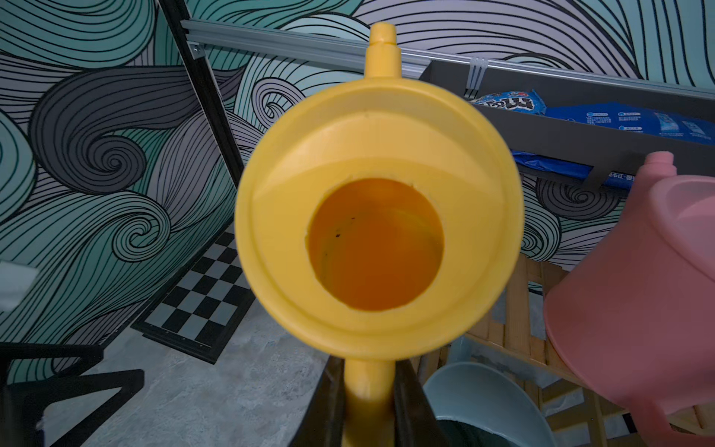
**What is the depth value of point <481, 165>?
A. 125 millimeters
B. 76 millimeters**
B

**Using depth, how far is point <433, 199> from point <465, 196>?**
9 millimeters

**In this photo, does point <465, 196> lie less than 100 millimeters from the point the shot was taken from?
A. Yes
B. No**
A

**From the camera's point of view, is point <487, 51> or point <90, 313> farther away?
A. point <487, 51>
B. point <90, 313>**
B

